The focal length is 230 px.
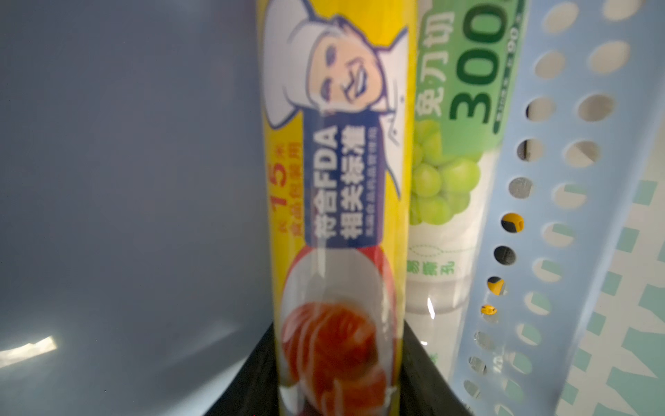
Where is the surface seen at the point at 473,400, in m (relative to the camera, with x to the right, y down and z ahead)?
(0.081, 0.107, 0.135)

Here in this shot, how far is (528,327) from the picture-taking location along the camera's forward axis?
111 mm

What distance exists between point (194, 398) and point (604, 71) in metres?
0.188

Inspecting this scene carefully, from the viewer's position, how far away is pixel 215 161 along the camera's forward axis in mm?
73

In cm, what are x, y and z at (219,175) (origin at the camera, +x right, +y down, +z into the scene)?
(-3.7, -0.8, 7.4)

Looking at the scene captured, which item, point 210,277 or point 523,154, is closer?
point 210,277

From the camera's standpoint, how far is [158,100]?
0.199ft

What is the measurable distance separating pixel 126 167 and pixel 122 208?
1.0cm

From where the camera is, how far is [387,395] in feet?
0.210

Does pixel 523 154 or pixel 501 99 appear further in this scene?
pixel 523 154

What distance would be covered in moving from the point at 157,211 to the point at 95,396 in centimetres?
5.4

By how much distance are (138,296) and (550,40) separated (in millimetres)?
170

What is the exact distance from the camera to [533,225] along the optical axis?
0.105m

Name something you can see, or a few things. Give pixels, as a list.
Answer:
- yellow roll (334, 198)

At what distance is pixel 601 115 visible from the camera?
0.086 m

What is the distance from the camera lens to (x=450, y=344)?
107mm

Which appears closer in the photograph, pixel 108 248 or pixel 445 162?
pixel 108 248

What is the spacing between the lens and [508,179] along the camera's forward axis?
10.9 cm
